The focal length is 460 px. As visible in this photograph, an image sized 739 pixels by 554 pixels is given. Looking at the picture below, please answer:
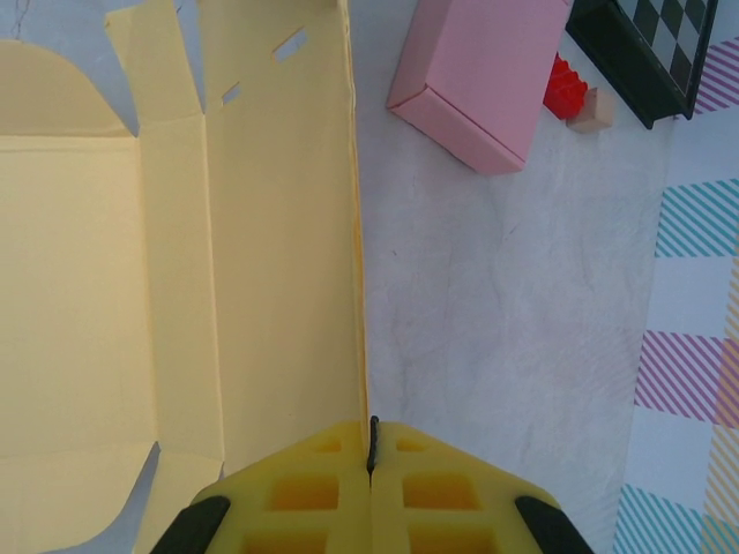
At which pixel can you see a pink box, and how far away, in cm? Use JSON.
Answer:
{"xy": [479, 75], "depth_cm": 31.0}

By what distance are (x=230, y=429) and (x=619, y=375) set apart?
0.466 metres

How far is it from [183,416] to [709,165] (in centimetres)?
59.6

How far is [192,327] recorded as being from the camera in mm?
198

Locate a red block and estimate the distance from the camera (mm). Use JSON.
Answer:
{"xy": [564, 87], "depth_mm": 402}

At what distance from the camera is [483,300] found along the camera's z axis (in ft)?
1.245

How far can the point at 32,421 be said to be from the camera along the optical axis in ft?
0.661

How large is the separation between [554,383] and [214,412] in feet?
1.147

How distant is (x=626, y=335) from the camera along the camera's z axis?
1.658 ft

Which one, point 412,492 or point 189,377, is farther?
point 189,377

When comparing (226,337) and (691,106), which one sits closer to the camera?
(226,337)

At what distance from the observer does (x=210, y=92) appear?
0.173 meters

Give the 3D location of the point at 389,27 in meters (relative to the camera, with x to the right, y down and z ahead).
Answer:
(0.018, -0.180, 0.322)

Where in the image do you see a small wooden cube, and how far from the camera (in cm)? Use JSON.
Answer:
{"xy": [597, 107], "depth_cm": 41.3}

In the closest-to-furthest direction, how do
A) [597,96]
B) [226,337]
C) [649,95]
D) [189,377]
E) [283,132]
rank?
[283,132], [226,337], [189,377], [597,96], [649,95]

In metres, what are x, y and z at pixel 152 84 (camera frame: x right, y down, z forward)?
(-0.091, -0.083, 0.194)

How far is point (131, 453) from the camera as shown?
8.52 inches

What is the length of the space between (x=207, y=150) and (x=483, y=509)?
165mm

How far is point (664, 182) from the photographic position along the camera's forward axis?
545 millimetres

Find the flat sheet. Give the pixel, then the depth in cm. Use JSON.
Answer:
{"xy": [104, 289], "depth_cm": 21.1}

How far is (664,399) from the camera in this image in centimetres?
49.5
